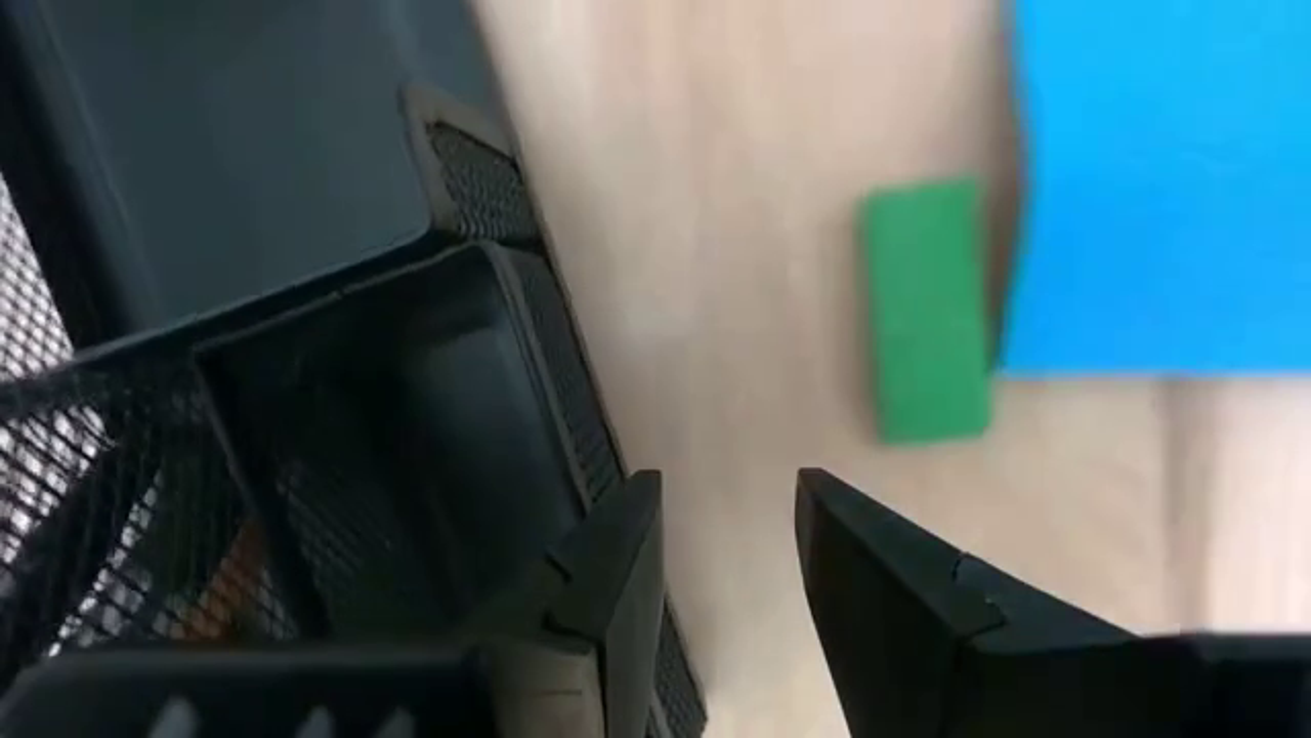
> Exceeds 0.99 cm in width: the green eraser at (x=916, y=218)? (yes/no)
Yes.
> Before I go further, how long is the green eraser at (x=916, y=218)? Round it.
I'd guess 5 cm.
